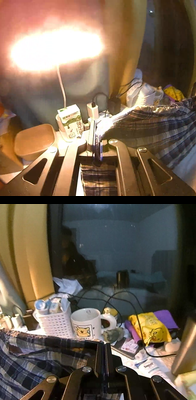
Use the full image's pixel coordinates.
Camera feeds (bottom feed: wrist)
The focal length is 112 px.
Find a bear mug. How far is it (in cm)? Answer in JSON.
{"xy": [86, 323], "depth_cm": 31.6}
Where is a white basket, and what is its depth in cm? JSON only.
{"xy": [55, 321], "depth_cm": 29.7}
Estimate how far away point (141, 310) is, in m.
0.48
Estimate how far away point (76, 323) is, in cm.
31.8
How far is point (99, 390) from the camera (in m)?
0.07
